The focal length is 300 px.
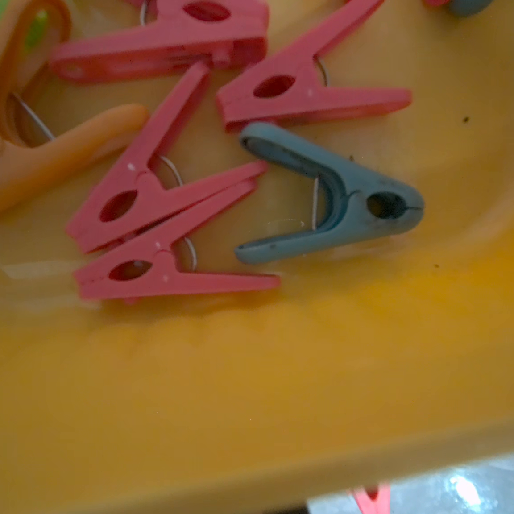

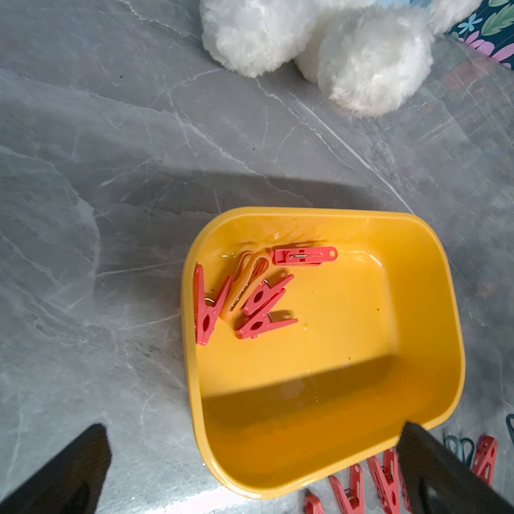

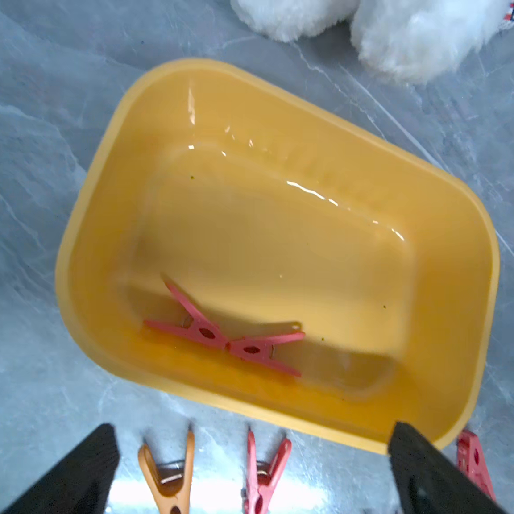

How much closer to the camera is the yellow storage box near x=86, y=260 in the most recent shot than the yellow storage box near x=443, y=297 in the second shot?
10.1 cm
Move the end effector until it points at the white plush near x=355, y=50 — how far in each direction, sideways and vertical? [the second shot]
6.4 cm right, 12.0 cm up
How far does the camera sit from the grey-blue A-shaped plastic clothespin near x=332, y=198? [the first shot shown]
approximately 8.8 cm
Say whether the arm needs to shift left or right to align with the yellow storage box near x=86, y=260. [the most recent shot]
left
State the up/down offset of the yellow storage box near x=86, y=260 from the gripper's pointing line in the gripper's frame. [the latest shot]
2.0 cm up
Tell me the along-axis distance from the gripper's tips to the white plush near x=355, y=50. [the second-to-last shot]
approximately 17.9 cm
